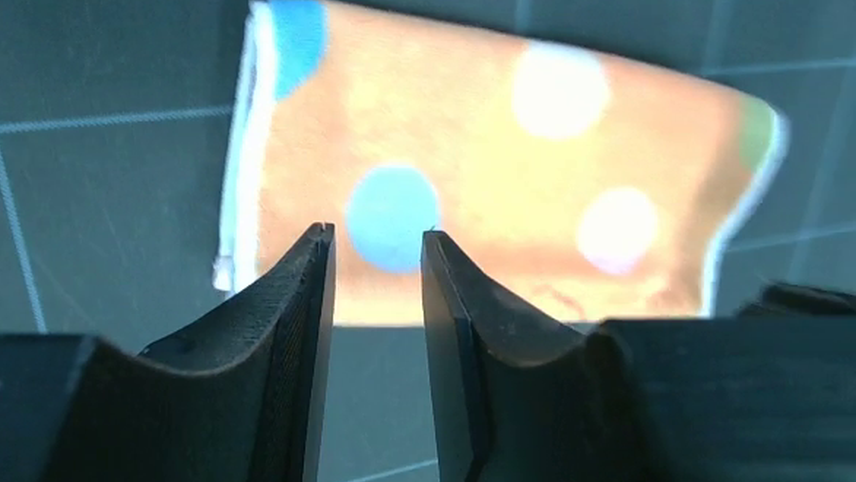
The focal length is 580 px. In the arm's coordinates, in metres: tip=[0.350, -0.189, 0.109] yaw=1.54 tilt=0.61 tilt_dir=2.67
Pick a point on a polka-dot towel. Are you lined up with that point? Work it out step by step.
Polka-dot towel: at (595, 176)
Spot straight below the gripper: (315, 148)
Offset right in the image ~ 0.133 m
Offset up in the image ~ -0.024 m
Image right, in the arm's axes = (cos(yaw), sin(yaw)) = (cos(1.54), sin(1.54)) = (0.031, 1.000)
Image up, in the arm's axes = (-sin(yaw), cos(yaw)) = (-1.000, 0.031)
Move = offset right * image right + offset up * image up = 0.133 * (0.031, 1.000) + (-0.024) * (-1.000, 0.031) = (0.028, 0.132) m
Target = tip + move = (0.350, -0.189) + (0.028, 0.132) = (0.378, -0.057) m
Distance to move = sqrt(0.028**2 + 0.132**2) = 0.135 m
Lined up (within 0.02 m)? 0.135 >= 0.02, so no
